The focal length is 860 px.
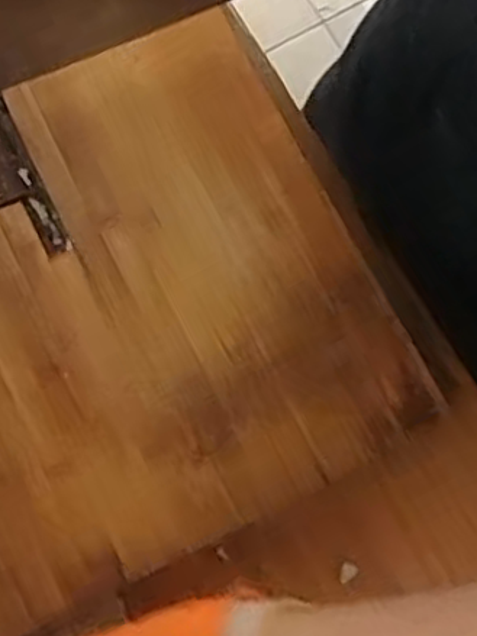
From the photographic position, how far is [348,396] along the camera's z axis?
0.606 m

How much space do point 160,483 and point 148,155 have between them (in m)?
0.224

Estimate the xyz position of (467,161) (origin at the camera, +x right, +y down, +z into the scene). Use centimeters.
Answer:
(13.1, -9.1, 51.3)

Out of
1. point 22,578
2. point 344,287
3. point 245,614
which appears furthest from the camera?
point 344,287

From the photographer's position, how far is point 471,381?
0.611 meters

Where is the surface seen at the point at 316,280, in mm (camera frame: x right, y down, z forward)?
(53, -27, 613)

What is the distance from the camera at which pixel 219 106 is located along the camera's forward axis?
60.6 cm

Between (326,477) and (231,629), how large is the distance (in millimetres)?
158

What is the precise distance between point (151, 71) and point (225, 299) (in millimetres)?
172

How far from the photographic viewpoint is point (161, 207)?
23.72 inches

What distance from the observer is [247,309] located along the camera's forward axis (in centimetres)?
60.8

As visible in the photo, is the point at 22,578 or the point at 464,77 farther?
the point at 22,578

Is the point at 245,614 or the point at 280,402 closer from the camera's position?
the point at 245,614

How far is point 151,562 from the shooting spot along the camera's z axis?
1.871 ft

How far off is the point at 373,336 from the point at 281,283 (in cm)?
7.1

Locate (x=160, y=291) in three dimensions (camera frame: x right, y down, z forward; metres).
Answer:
(-0.055, -0.018, 0.601)

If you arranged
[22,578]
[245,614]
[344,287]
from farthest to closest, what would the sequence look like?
[344,287]
[22,578]
[245,614]

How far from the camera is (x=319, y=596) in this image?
63.2cm

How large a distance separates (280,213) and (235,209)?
0.104ft

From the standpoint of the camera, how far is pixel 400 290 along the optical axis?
62.1 cm

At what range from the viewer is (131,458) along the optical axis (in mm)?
584

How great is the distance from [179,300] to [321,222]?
0.114 meters

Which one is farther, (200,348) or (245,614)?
(200,348)
